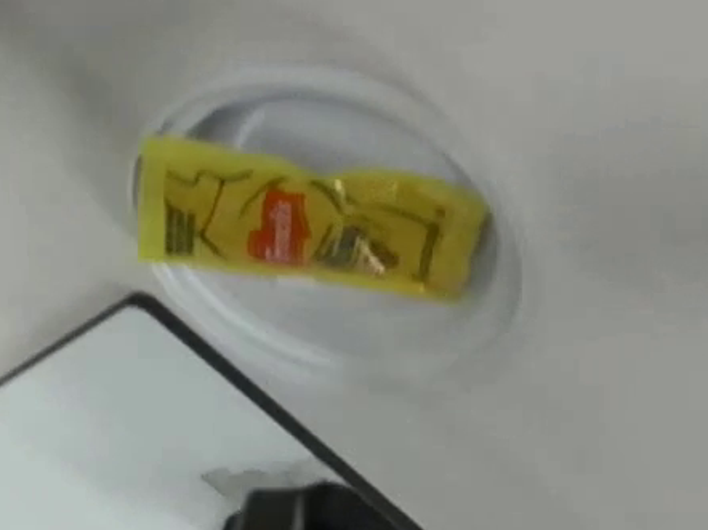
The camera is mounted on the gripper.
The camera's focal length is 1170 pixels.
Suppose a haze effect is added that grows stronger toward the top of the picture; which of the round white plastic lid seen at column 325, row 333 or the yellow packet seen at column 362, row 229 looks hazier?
The yellow packet.
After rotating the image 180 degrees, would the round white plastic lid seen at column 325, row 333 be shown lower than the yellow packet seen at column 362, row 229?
No.
